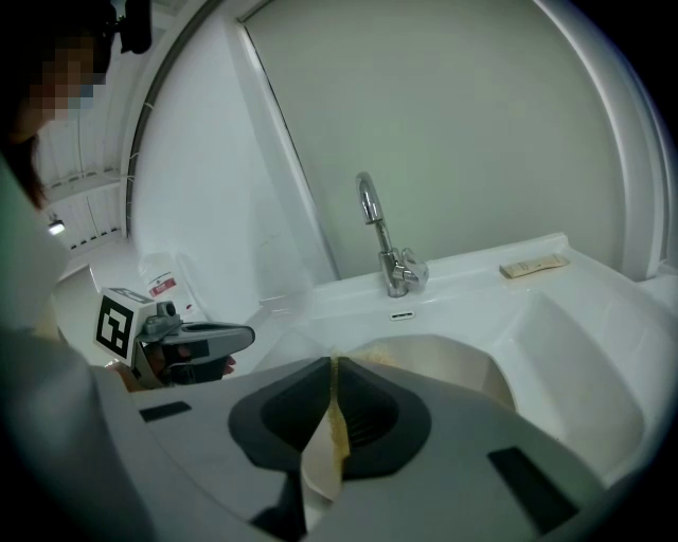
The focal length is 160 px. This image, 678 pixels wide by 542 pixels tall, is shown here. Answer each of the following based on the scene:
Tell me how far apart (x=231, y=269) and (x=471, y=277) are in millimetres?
817

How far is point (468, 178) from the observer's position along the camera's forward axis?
0.355 m

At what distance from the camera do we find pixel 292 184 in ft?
1.646

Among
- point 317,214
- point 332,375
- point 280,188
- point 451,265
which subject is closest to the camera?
point 332,375

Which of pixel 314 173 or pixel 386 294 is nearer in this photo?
pixel 386 294

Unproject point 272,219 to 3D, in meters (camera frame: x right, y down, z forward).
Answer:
(-0.197, -0.168, 0.452)

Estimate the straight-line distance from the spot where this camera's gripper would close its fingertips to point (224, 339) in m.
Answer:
0.121

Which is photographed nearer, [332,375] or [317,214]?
[332,375]

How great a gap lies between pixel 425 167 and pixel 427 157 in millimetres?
34

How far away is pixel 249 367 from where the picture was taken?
307 mm

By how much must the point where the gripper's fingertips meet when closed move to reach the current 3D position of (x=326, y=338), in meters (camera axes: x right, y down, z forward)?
(-0.021, 0.111, 0.291)

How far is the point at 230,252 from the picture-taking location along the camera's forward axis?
0.578 m

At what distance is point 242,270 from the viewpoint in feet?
1.926

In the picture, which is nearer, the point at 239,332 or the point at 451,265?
the point at 239,332

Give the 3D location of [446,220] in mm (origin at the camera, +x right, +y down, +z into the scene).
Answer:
(335, -167, 425)

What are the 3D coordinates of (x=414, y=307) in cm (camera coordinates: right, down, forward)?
(15.8, 6.7, 30.7)

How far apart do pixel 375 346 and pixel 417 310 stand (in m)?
0.122

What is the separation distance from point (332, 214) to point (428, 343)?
1.582ft

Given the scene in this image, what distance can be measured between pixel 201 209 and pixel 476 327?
40.20 inches

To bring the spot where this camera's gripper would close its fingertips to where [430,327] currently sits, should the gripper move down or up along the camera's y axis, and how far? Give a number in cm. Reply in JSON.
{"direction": "down", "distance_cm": 5.7}

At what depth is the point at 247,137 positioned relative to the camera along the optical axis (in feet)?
1.218

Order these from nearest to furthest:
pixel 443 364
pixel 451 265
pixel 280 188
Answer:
pixel 443 364
pixel 451 265
pixel 280 188

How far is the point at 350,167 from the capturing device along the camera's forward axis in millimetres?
465

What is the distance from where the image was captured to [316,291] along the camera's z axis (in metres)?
0.478

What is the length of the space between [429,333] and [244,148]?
725 millimetres

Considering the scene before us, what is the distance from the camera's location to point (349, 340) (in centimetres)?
37.6

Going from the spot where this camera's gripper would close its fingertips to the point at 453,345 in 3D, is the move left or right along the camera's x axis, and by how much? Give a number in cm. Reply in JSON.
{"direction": "right", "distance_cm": 21.9}
